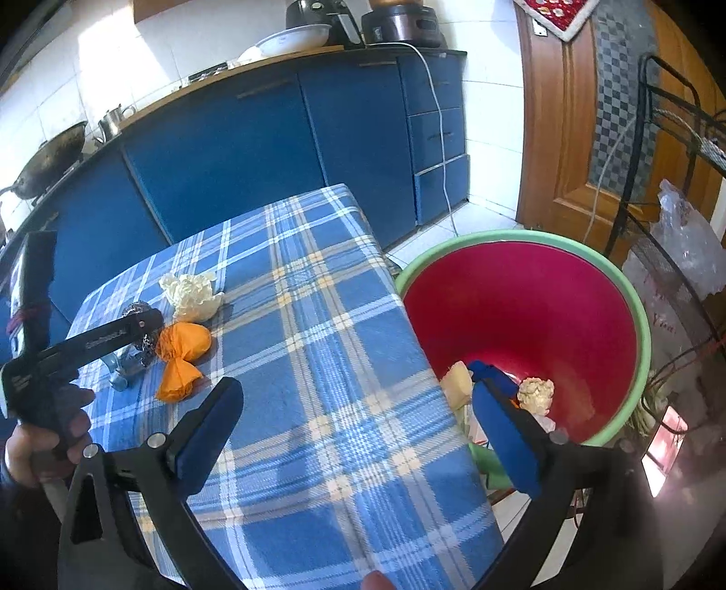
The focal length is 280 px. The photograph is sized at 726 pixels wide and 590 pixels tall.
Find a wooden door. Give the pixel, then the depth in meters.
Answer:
[566,135], 0.659 meters

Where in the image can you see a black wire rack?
(673,130)

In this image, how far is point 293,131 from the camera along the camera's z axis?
0.624m

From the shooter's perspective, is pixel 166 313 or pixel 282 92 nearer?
pixel 166 313

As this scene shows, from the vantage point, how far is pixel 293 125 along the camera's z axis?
0.613 metres

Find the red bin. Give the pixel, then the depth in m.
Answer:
[536, 299], 0.295 m

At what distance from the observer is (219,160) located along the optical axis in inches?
21.45

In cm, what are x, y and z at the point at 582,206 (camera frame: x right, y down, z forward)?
(86.7, -36.7, 78.2)

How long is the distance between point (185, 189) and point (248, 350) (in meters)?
0.548

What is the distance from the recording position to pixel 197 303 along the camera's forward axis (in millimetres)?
199

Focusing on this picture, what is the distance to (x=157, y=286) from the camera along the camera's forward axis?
302 mm

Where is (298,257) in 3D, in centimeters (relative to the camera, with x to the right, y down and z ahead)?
(-6.0, -4.3, 26.7)

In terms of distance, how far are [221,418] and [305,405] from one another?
0.079 meters

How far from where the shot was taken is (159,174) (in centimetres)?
46.1

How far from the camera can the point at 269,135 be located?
1.931ft

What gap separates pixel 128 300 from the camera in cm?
30.0

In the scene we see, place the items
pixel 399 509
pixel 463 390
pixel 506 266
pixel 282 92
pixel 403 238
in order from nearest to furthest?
pixel 399 509
pixel 506 266
pixel 463 390
pixel 282 92
pixel 403 238

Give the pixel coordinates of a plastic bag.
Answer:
[689, 245]

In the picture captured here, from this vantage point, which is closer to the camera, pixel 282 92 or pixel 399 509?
pixel 399 509

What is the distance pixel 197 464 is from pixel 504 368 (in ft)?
1.386

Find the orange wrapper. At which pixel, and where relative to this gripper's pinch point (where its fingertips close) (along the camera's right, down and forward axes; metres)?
(181, 354), offset (-0.144, 0.007, 0.058)

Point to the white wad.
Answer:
(193, 295)

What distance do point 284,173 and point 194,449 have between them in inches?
29.10
